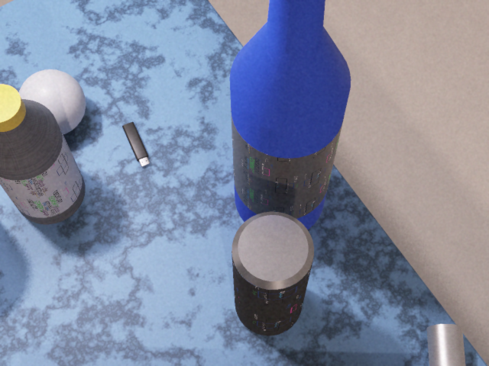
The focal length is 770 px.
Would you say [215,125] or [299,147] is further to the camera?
[215,125]

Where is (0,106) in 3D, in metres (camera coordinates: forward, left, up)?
(0.521, 0.164, 0.052)

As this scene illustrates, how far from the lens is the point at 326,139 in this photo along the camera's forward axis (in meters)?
0.496

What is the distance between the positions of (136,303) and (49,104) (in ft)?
0.580

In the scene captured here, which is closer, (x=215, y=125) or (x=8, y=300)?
(x=8, y=300)

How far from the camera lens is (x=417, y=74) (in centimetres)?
142.2

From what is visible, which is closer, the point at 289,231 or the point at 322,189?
the point at 289,231

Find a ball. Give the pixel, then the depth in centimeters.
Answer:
(56,96), 63.4 centimeters

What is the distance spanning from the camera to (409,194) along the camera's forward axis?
1.323m

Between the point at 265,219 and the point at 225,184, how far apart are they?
0.532 ft

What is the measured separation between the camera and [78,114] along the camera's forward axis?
0.651 m

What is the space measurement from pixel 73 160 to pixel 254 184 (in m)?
0.157

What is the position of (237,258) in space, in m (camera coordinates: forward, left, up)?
(0.492, 0.005, -0.048)

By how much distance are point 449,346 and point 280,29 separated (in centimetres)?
29.1

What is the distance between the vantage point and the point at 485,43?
144.9 centimetres

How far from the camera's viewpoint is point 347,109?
139.2 centimetres

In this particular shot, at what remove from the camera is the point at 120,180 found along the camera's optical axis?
0.661m

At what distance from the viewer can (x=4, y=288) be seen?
622mm
